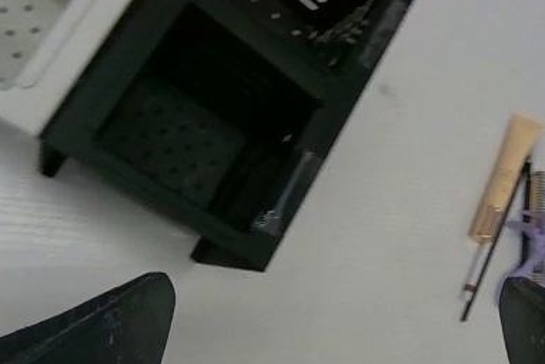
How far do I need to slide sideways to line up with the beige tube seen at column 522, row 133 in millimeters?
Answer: 152 mm right
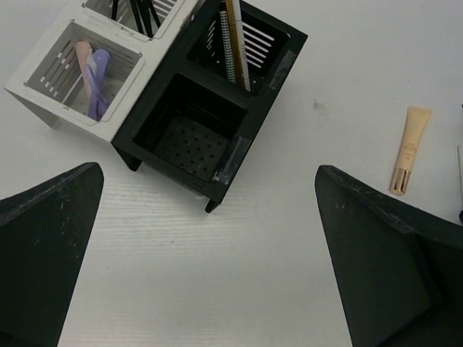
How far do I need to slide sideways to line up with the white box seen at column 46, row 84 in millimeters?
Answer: 163 mm left
